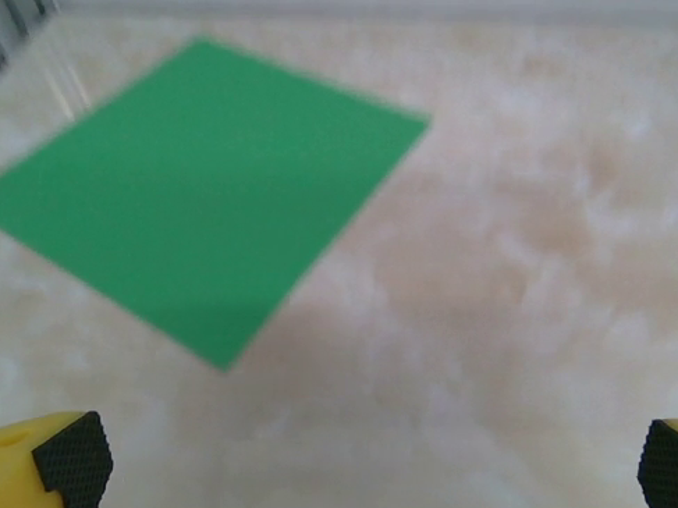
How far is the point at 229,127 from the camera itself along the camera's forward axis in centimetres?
33.3

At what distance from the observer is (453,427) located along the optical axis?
0.210 m

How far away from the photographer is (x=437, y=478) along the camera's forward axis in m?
0.199

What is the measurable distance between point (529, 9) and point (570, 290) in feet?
0.860

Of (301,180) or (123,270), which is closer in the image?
(123,270)

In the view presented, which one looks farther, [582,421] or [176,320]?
[176,320]

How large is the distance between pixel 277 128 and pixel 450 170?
107 mm

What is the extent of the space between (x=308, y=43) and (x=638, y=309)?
278 millimetres

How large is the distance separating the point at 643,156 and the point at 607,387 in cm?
15.0

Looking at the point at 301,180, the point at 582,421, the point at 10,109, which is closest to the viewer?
the point at 582,421

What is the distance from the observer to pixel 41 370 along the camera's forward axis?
9.37 inches

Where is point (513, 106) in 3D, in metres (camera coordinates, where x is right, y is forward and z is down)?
(0.108, 0.331, -0.091)

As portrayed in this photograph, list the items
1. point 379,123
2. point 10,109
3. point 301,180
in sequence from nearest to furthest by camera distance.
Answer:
1. point 301,180
2. point 379,123
3. point 10,109

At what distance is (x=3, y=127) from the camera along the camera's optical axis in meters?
0.345

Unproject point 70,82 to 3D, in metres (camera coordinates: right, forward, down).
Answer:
(-0.180, 0.373, -0.115)

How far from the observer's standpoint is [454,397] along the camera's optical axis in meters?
0.218

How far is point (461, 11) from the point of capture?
40.8 centimetres

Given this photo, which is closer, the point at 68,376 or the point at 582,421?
the point at 582,421

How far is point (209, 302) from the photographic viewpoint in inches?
10.01

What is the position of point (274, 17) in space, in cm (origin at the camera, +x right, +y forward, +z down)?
(-4.8, 41.4, -17.9)

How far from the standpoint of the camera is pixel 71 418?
0.294ft

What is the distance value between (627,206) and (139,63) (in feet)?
1.065

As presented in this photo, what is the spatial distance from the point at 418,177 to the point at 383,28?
15.7 centimetres
